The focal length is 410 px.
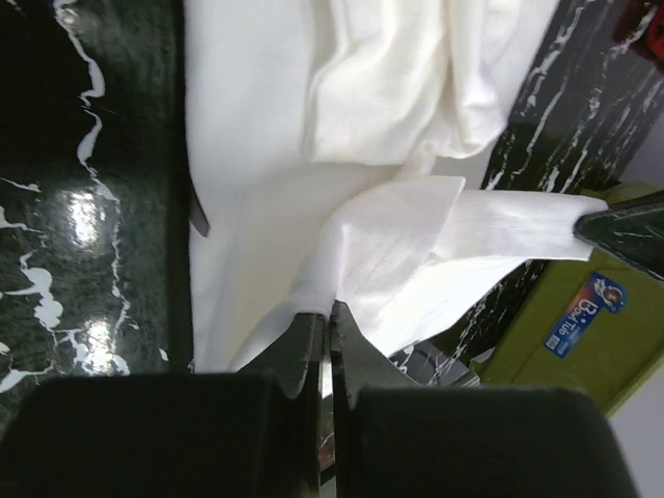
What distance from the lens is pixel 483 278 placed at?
9.11 inches

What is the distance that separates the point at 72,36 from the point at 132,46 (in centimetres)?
1.5

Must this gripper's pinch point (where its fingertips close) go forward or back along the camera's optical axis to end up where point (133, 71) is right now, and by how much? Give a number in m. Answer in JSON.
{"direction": "back", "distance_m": 0.028}

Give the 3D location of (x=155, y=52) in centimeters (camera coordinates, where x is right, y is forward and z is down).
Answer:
(-5.4, 12.2, -6.1)

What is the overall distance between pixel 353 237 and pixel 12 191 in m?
0.115

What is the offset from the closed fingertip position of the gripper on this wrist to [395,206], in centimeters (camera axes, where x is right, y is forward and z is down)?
(3.0, 3.1, -4.0)

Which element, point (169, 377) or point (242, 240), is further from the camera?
point (242, 240)

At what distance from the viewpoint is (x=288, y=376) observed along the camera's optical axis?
7.6 centimetres

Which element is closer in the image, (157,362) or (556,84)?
(157,362)

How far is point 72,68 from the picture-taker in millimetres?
112

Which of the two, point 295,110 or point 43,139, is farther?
point 295,110

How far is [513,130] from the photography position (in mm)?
294

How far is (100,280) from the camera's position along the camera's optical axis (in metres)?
0.153

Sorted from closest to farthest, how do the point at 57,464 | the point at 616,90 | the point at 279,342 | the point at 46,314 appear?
the point at 57,464 < the point at 279,342 < the point at 46,314 < the point at 616,90

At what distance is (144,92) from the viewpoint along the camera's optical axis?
126mm

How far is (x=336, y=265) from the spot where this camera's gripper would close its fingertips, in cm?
1.5

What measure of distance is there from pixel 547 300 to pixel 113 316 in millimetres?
495

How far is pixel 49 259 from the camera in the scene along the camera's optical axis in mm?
137

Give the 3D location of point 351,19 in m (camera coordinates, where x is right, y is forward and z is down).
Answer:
(0.007, 0.148, -0.086)

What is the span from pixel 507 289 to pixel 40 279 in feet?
1.683

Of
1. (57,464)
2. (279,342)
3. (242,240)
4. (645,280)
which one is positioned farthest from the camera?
(645,280)

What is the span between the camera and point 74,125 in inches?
4.70

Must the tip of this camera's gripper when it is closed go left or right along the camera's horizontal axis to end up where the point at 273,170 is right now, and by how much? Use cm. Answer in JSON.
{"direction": "left", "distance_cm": 2.3}

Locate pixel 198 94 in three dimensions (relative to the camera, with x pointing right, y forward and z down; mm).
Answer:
(-45, 134, -53)

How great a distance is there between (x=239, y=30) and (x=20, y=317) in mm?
125

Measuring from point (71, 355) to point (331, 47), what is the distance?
0.526ft

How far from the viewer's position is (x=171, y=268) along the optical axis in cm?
17.1
